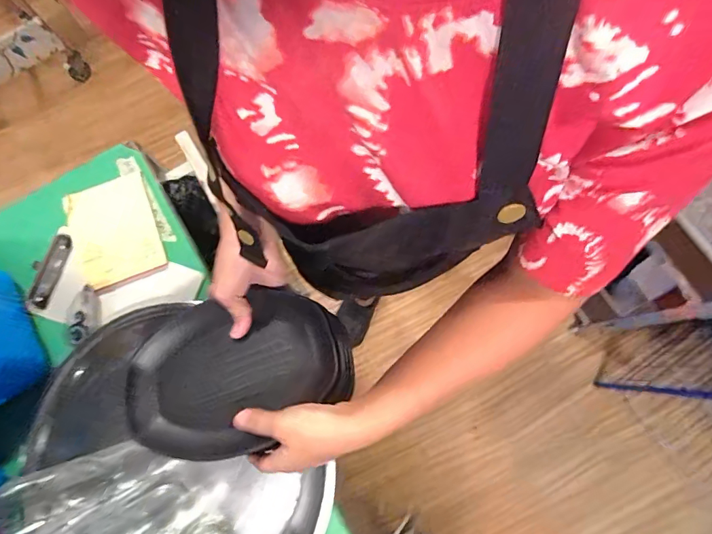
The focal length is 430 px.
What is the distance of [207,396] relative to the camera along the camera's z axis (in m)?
0.449

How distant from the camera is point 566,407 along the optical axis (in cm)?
135.9

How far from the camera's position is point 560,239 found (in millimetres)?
291

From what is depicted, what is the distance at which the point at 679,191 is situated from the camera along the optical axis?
24.8cm

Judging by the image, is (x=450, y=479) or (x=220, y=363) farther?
(x=450, y=479)

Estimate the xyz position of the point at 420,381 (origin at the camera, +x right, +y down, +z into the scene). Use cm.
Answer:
(5.3, 9.6, 36.7)

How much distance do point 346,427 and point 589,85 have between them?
29.0 centimetres

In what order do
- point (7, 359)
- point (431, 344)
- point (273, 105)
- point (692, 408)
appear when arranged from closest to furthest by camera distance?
point (273, 105)
point (431, 344)
point (7, 359)
point (692, 408)

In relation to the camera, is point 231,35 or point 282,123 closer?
point 231,35

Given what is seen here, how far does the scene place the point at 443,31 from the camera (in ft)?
0.631

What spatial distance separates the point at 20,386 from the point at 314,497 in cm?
37.8

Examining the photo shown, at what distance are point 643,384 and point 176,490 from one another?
130.6 centimetres

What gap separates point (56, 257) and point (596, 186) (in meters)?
0.615

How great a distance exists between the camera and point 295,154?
0.271 metres

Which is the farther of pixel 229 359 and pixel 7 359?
pixel 7 359

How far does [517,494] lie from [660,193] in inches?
52.38

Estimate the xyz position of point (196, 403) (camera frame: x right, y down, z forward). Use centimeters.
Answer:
(-16.8, 14.3, 44.4)

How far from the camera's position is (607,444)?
132.1cm

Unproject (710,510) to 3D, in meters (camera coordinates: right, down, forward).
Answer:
(0.980, 0.676, 1.256)

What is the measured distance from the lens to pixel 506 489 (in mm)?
1319

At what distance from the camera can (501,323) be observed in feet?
1.163

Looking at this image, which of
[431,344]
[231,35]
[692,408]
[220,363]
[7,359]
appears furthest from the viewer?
[692,408]

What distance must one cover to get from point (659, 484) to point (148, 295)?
1.467 metres
